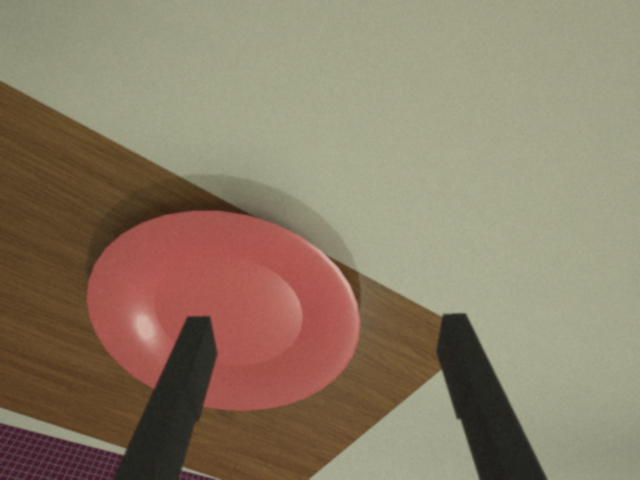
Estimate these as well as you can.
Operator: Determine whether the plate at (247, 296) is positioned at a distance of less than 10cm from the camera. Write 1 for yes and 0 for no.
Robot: 0
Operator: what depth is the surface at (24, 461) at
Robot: Approx. 59.7cm.
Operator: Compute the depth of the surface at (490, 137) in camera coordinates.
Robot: Approx. 21.8cm.
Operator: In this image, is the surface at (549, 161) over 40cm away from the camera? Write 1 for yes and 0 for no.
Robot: 0
